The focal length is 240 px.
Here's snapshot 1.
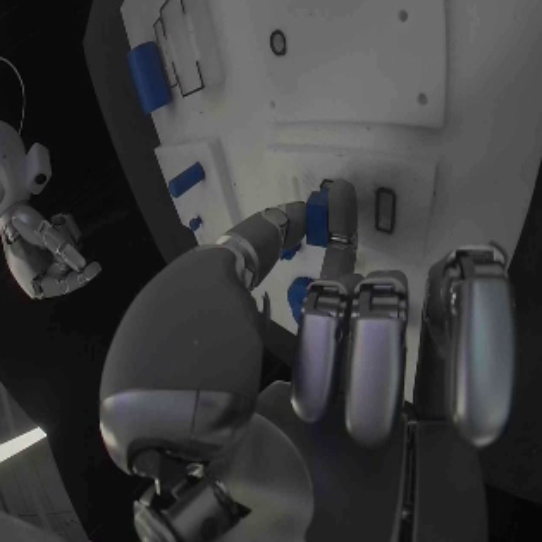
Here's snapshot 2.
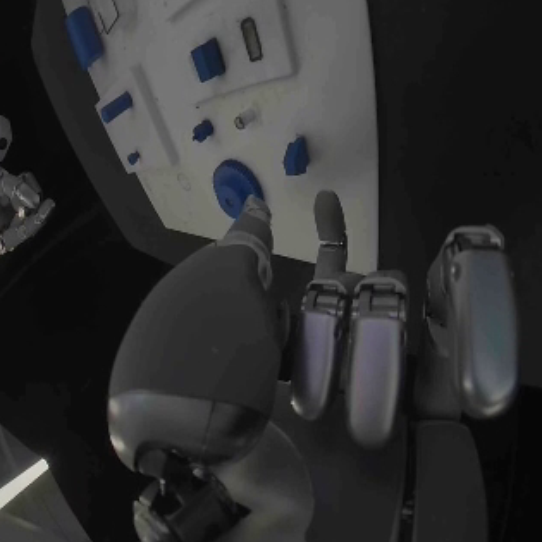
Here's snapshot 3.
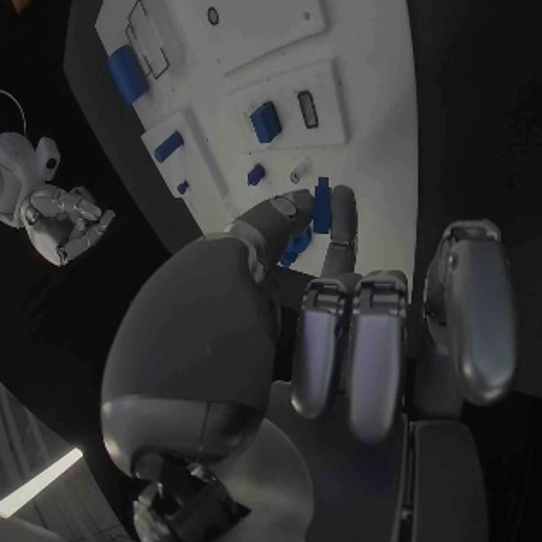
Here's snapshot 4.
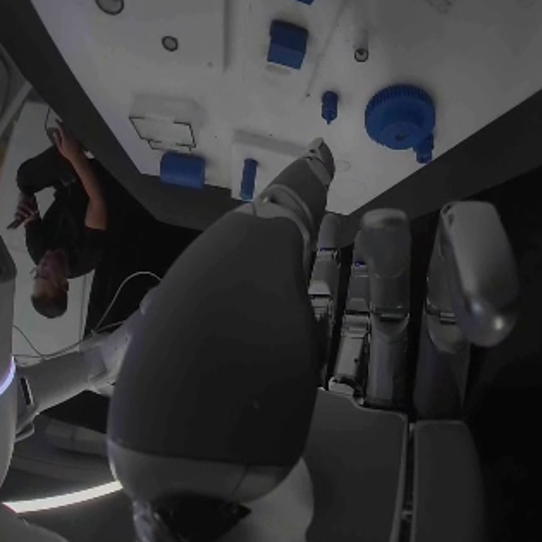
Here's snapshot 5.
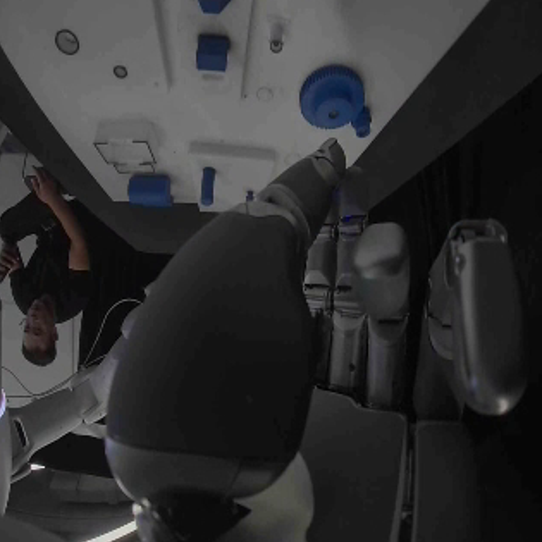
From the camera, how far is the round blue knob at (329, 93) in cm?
17.2 cm
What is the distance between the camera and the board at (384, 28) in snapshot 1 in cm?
7.2 cm
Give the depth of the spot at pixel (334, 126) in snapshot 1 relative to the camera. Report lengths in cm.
12.6 cm
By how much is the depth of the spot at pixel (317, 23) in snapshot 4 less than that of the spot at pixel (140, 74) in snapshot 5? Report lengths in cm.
4.6 cm
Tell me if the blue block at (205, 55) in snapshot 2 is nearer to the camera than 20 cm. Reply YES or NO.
YES
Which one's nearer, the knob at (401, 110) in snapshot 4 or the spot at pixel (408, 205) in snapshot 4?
the knob at (401, 110) in snapshot 4
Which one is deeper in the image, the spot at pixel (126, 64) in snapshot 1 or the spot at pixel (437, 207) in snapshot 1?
the spot at pixel (126, 64) in snapshot 1
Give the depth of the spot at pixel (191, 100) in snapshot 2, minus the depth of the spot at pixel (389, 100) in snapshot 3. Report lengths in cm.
6.6 cm
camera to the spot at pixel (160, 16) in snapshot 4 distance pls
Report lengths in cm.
10.6 cm
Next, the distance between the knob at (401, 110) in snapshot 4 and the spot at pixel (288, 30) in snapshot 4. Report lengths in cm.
10.2 cm
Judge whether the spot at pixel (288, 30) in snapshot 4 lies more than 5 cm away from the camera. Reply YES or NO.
YES
